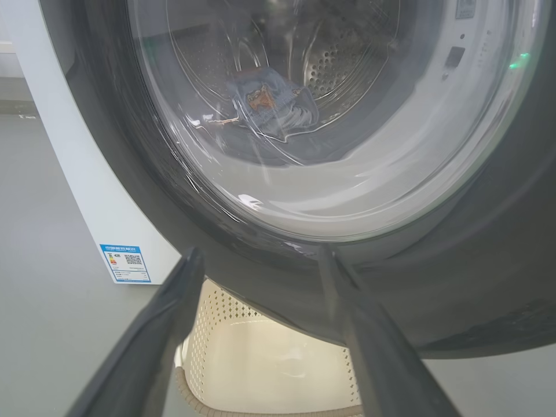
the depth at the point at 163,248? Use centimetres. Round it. Somewhere near 48 centimetres.
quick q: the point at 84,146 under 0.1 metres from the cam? no
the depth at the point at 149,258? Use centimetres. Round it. Maybe 49 centimetres.
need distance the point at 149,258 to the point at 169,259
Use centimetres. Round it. Estimated: 3 centimetres.
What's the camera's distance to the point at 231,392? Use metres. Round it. About 0.44 metres.
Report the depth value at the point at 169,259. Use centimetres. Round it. I'd say 50 centimetres.
